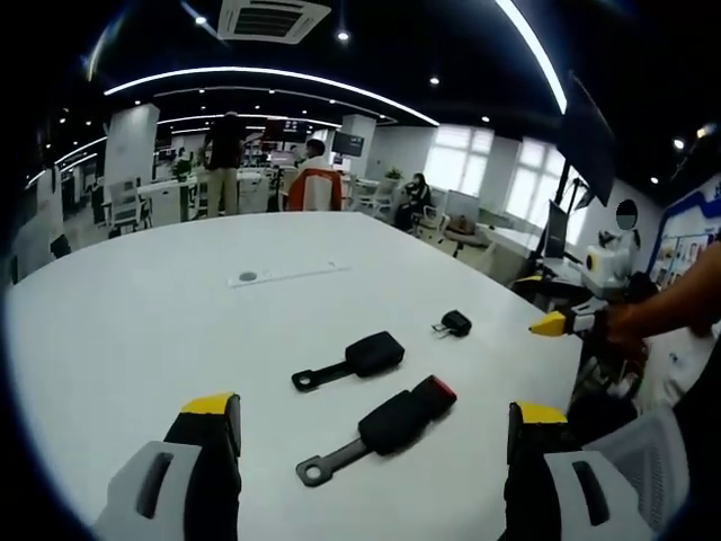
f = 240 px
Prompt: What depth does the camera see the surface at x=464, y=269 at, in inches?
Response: 31.6 inches.

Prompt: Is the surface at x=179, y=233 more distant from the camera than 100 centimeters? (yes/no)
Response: No.

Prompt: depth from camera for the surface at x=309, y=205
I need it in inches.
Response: 91.1 inches.

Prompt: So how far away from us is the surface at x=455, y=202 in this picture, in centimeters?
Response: 319.8 centimeters.

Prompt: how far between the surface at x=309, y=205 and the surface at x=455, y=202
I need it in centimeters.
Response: 212.2 centimeters.

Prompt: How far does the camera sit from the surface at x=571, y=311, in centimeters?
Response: 24.3 centimeters.

